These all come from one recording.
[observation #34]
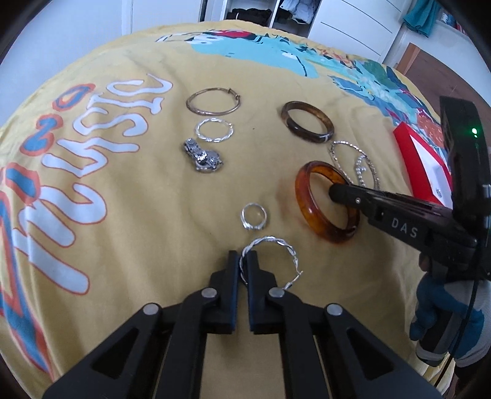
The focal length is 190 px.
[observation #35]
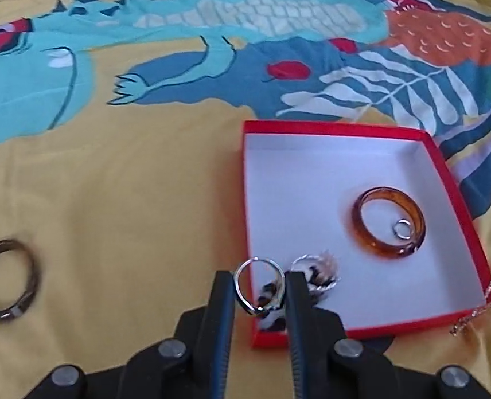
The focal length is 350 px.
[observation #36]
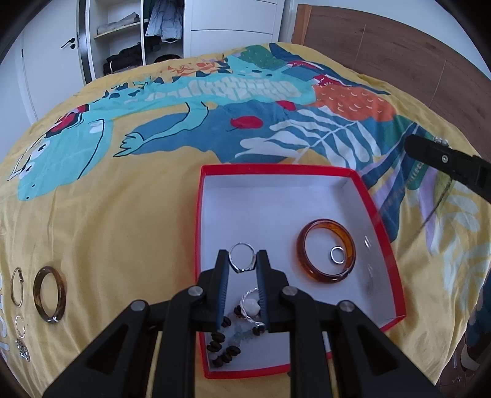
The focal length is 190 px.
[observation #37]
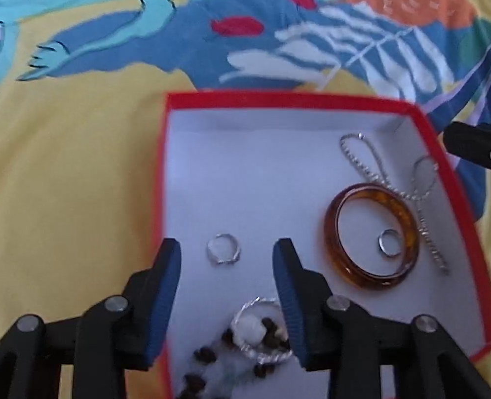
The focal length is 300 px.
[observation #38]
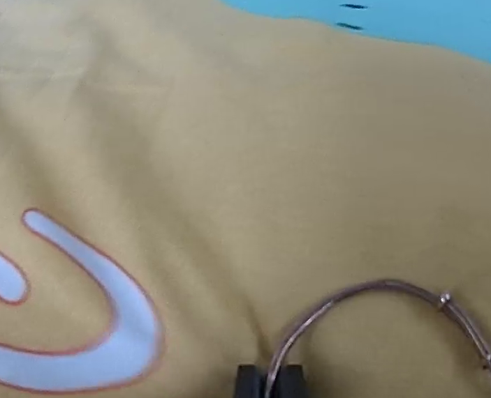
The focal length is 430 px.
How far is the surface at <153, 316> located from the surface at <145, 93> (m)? 0.104
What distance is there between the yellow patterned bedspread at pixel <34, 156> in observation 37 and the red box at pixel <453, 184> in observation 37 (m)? 0.316
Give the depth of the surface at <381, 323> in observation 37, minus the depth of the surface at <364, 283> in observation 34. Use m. -0.046
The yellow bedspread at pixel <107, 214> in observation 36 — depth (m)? 0.194
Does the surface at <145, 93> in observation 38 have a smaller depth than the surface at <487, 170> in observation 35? Yes
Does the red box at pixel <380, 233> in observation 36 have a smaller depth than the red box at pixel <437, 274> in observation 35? Yes
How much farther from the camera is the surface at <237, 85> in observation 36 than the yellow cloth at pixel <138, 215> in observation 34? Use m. 0.343
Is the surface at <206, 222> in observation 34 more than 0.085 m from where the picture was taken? Yes
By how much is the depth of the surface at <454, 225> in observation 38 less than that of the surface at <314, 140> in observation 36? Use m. 0.190
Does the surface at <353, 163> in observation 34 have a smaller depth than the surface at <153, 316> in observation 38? No
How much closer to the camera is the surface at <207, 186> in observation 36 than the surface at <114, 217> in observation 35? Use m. 0.074
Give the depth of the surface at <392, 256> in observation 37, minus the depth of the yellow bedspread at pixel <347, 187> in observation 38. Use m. 0.049
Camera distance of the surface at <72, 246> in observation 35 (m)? 0.276
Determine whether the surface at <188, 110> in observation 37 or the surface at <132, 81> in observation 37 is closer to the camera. surface at <188, 110> in observation 37
